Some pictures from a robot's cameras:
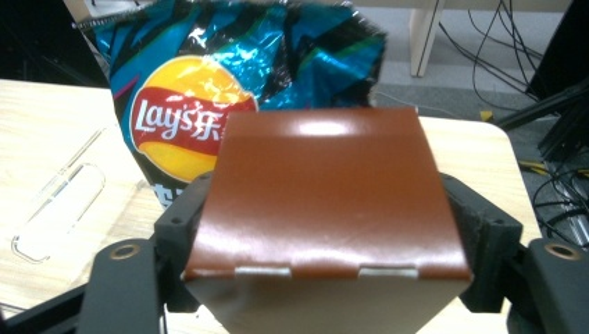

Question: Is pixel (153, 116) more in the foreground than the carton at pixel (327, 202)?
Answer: no

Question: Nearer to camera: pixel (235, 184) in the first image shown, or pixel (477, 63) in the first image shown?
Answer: pixel (235, 184) in the first image shown

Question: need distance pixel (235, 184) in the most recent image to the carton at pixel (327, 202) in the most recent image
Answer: 1.9 centimetres

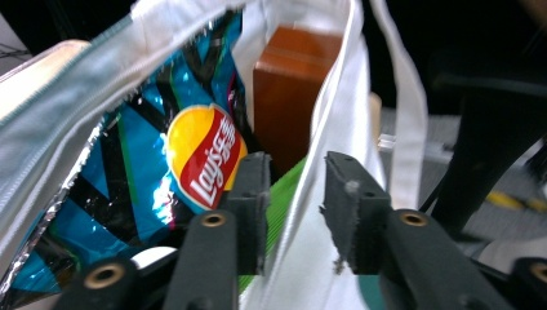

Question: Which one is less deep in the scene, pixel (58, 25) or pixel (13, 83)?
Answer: pixel (13, 83)

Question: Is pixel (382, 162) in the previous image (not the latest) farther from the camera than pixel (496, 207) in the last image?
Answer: no

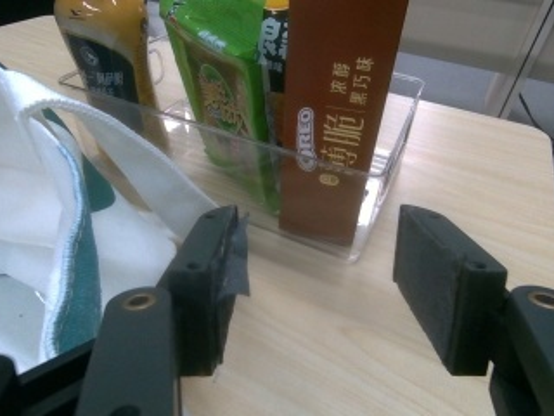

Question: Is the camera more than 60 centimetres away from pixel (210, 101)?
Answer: no

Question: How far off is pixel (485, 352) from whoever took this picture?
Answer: 7.4 centimetres

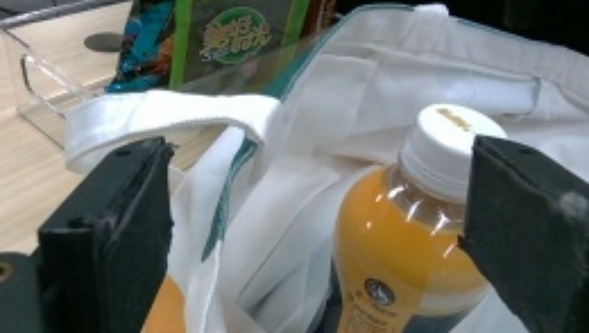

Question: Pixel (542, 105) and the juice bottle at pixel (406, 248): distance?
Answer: 23.8 centimetres

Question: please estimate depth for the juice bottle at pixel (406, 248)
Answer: 16.6 centimetres

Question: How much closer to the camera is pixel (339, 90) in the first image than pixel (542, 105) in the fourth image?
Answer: 24.4 centimetres

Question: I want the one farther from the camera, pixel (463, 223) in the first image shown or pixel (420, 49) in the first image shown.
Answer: pixel (420, 49) in the first image shown

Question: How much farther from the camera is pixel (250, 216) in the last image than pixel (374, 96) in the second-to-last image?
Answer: 14.1 centimetres

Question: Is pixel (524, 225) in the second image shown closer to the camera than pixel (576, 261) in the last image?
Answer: no

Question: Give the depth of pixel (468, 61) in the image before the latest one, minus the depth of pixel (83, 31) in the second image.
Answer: 18.5 centimetres

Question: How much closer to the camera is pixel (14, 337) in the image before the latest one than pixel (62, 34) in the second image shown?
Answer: 100.2 centimetres

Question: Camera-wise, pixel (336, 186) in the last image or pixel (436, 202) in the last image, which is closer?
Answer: pixel (436, 202) in the last image

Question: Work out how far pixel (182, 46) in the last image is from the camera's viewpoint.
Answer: 36.4 centimetres

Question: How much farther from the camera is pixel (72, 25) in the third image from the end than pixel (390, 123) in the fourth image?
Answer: 83.3 centimetres

